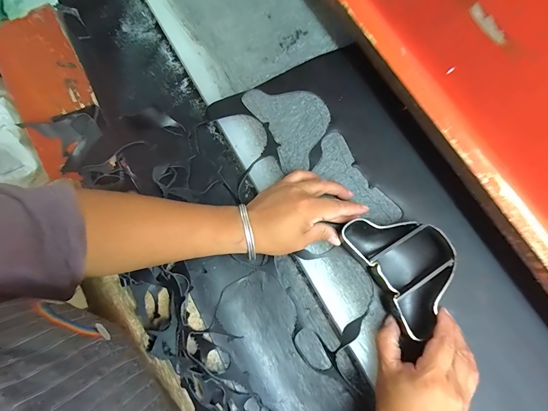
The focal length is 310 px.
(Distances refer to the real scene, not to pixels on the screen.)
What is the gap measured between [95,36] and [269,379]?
53.4cm

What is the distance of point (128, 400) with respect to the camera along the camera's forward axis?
0.212 m

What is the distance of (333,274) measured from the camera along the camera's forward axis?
1.244 ft

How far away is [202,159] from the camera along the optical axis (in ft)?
1.418

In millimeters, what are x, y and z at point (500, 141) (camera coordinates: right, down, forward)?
(243, -69, 345)

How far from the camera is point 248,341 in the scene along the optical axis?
38.2 cm

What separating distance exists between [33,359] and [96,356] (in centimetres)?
4.2

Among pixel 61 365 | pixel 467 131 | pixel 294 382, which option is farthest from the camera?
pixel 294 382

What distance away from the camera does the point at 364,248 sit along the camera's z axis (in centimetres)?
38.1

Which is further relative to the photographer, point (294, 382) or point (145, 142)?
point (145, 142)

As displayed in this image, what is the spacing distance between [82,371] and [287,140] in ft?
1.050

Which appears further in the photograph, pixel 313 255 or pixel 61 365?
pixel 313 255

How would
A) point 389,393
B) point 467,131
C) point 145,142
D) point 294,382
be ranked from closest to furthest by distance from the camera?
1. point 389,393
2. point 467,131
3. point 294,382
4. point 145,142

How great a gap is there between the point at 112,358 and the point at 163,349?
5.23 inches

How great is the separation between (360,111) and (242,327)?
12.45 inches

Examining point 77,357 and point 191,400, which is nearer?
point 77,357

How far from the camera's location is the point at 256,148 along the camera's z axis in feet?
1.333

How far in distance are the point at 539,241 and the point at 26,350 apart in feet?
1.411

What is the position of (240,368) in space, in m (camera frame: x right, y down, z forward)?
(-0.041, 0.192, 0.368)

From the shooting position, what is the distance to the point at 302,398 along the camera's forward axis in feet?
1.238

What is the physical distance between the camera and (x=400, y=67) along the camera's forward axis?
1.168ft

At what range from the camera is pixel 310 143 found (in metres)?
0.408

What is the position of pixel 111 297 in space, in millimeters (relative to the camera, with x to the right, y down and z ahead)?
(-183, 103, 343)
